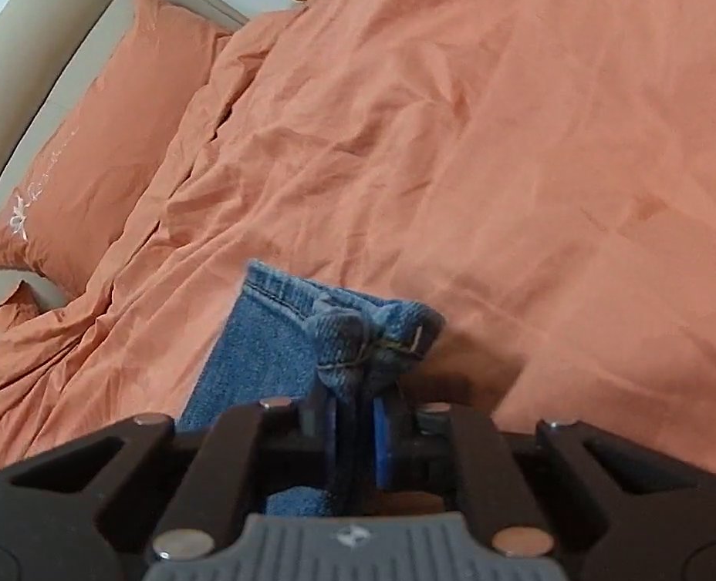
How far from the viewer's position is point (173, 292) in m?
0.492

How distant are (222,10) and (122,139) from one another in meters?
0.472

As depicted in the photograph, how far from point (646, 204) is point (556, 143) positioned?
5.1cm

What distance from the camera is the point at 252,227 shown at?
36.0 centimetres

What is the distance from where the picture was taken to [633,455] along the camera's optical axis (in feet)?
0.254

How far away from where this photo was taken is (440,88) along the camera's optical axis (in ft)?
0.903

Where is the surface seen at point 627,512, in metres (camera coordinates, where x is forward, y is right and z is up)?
(0.061, 0.033, -0.028)

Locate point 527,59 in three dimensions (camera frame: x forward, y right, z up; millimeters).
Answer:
(227, 74, 100)

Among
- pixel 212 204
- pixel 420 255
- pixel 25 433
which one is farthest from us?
pixel 25 433

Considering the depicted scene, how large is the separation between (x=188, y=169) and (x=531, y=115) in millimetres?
712

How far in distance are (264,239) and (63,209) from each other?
82.2cm

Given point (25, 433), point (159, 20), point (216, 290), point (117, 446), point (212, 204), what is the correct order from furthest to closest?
point (159, 20), point (25, 433), point (212, 204), point (216, 290), point (117, 446)

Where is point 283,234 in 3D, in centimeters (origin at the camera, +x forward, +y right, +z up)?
(32.6, -4.3, 3.2)

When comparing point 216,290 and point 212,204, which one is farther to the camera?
point 212,204

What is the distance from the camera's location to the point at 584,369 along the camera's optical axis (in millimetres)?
148

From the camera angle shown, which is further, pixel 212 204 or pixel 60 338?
pixel 60 338

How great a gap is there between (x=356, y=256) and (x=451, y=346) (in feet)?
0.286

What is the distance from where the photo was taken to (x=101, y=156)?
0.984 meters

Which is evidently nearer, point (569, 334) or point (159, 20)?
point (569, 334)

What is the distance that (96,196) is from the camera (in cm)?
97.4

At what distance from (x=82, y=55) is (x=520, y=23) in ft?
4.104

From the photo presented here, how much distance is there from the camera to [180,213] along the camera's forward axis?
0.564 meters

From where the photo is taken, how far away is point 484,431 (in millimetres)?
89
